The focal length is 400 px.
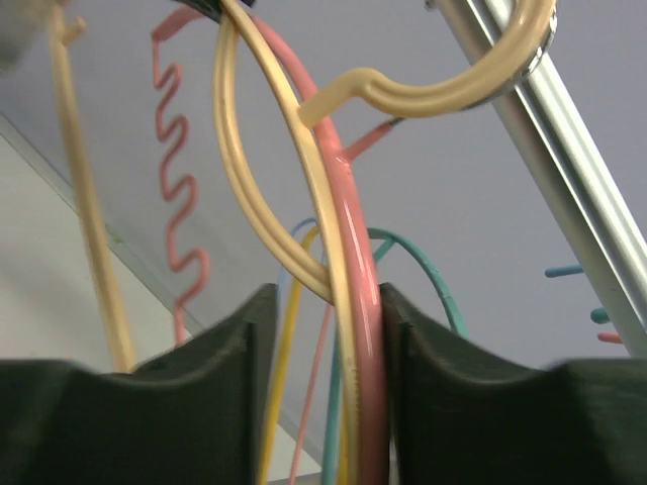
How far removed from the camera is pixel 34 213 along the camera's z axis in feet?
1.696

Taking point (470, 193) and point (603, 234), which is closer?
point (603, 234)

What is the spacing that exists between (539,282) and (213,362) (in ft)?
1.648

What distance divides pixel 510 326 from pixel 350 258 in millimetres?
483

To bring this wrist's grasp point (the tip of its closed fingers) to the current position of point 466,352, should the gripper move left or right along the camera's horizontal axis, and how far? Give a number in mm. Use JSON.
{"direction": "right", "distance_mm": 30}

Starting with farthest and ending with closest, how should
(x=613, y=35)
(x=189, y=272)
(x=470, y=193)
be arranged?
(x=189, y=272), (x=470, y=193), (x=613, y=35)

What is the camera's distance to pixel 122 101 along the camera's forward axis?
1.674 ft

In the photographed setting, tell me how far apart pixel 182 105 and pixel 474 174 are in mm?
364

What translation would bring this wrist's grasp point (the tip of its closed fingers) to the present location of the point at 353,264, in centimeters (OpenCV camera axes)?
(0.8, -1.1, -3.4)

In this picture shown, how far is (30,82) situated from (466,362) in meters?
0.670

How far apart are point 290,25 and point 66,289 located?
425 mm

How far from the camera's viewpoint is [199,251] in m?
0.589

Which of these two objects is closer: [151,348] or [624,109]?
[624,109]

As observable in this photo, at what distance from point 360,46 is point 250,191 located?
1.160 ft

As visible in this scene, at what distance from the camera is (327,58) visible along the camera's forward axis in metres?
0.429

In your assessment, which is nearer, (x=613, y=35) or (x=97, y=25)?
(x=613, y=35)

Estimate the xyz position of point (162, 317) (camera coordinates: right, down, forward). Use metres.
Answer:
(-0.253, 0.105, 0.594)

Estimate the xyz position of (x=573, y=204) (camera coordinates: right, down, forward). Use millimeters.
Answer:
(78, -14, 126)

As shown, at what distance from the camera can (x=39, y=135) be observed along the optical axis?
1.849 feet

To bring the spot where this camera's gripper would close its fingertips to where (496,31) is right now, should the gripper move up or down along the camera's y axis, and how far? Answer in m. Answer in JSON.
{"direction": "up", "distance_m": 0.079}

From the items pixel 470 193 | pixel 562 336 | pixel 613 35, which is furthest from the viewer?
pixel 562 336

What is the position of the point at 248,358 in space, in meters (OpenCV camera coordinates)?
(-0.016, 0.022, 0.080)

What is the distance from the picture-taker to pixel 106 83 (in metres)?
0.503

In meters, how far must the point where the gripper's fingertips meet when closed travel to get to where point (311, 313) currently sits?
0.459

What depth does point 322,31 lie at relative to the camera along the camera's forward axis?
41.8 cm

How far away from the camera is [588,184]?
123 mm

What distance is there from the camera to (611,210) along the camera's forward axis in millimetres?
124
